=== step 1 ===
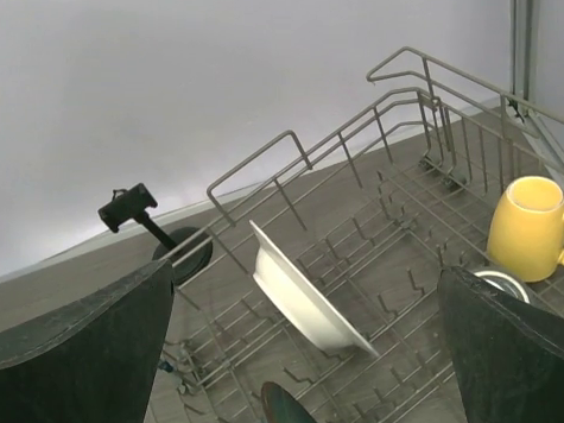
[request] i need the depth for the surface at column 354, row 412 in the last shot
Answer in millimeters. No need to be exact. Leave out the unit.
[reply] 547
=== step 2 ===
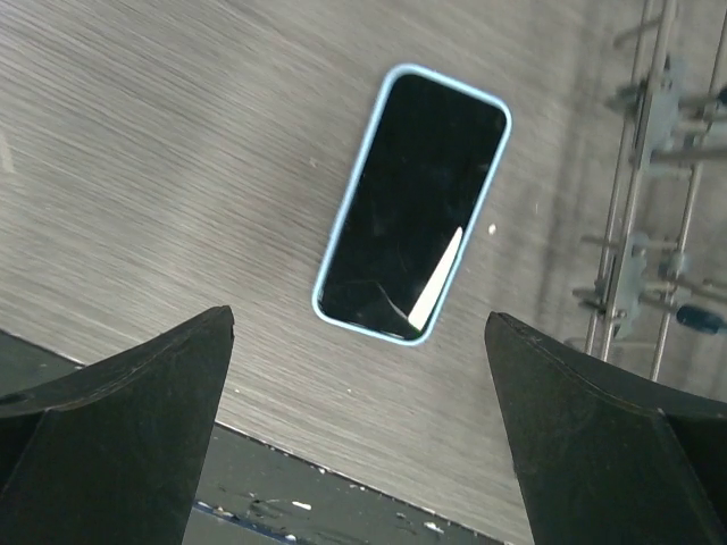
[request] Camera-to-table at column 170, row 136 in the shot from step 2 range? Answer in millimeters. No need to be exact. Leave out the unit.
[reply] 246
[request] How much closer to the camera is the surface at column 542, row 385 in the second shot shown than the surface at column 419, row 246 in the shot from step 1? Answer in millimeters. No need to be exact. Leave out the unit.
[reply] 545
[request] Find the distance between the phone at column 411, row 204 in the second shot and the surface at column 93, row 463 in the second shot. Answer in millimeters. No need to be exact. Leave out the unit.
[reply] 207
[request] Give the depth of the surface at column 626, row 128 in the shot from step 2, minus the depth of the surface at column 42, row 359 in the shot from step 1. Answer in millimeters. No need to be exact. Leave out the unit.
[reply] 180
